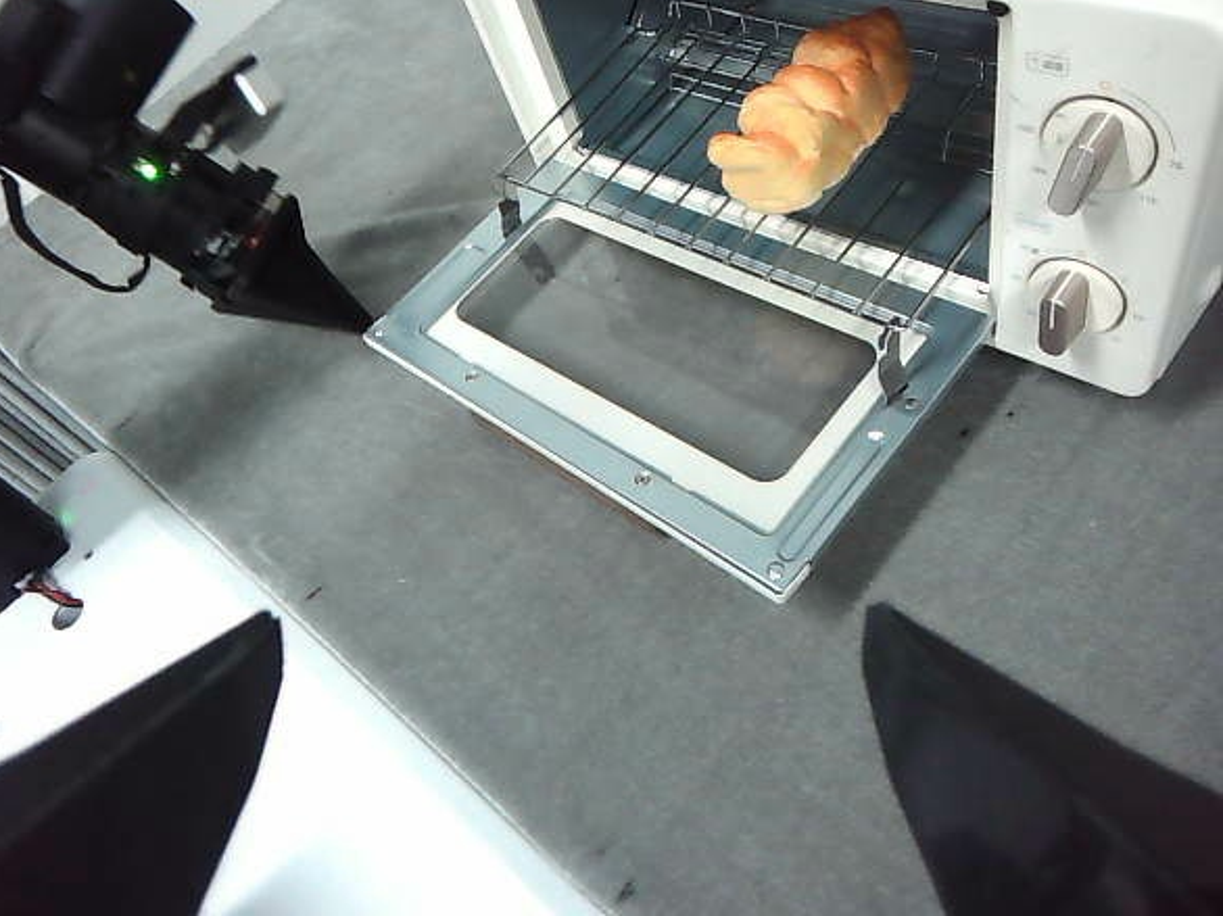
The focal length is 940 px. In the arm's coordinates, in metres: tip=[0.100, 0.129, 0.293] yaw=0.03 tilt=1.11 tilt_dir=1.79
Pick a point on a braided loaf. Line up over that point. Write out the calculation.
Braided loaf: pixel (817, 103)
Going straight down, the gripper lands: below the image
Error right in the image ~ 0.059 m
Error up in the image ~ 0.312 m
Image right, in the arm's axes = (cos(yaw), sin(yaw)) = (cos(0.03), sin(0.03)) = (1.000, 0.030)
Image up, in the arm's axes = (-sin(yaw), cos(yaw)) = (-0.030, 1.000)
Move = error right * image right + error up * image up = 0.059 * (1.000, 0.030) + 0.312 * (-0.030, 1.000) = (0.050, 0.314) m
Target = tip + move = (0.100, 0.129) + (0.050, 0.314) = (0.150, 0.443) m
Distance to move = sqrt(0.050**2 + 0.314**2) = 0.318 m
Lined up before moving (within 0.02 m)? 0.318 >= 0.02, so no
